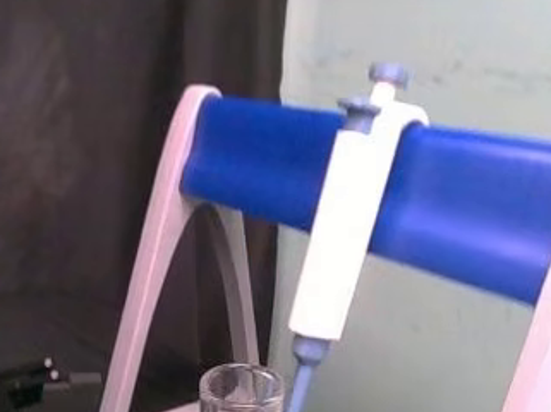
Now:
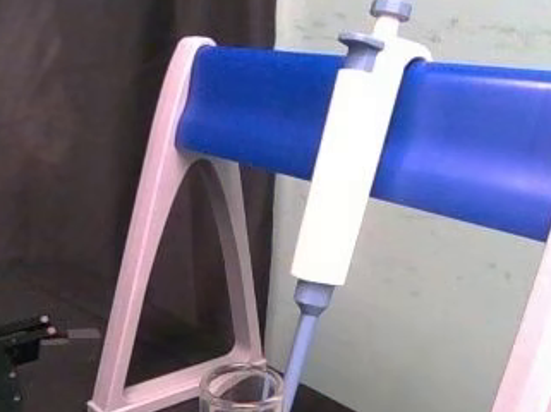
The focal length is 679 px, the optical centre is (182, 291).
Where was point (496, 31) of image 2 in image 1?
[498, 76]
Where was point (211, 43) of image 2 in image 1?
[217, 94]
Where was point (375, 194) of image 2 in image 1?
[372, 251]
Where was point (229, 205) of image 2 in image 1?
[231, 247]
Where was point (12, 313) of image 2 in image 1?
[17, 349]
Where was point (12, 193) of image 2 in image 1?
[20, 224]
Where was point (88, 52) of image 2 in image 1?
[97, 88]
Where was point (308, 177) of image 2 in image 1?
[307, 231]
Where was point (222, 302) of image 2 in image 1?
[225, 333]
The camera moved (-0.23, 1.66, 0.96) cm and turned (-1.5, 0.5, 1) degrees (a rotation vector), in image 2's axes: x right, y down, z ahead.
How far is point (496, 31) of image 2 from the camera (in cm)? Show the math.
In image 1: (498, 76)
Lens distortion: small
With the camera's turn undone = (498, 76) rotated by (1.5, -0.5, -1) degrees = (490, 52)
Shift in y = 52 - 31 = 21 px
Pixels from centre = 52 - 291 = -239 px
Depth = (focal length · move down - pixels from centre · move ahead) / shift = (679 · 1.66 - (-239) · 0.96) / 21 = (1127.14 - (-229.44)) / 21 = 1356.58 / 21 = 64.6 cm
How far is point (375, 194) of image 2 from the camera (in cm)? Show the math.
In image 1: (372, 251)
Lens distortion: small
With the camera's turn undone = (372, 251) rotated by (1.5, -0.5, -1) degrees = (365, 230)
Shift in y = 230 - 194 = 36 px
Pixels from centre = 230 - 291 = -61 px
Depth = (focal length · move down - pixels from centre · move ahead) / shift = (679 · 1.66 - (-61) · 0.96) / 36 = (1127.14 - (-58.56)) / 36 = 1185.7 / 36 = 32.9 cm
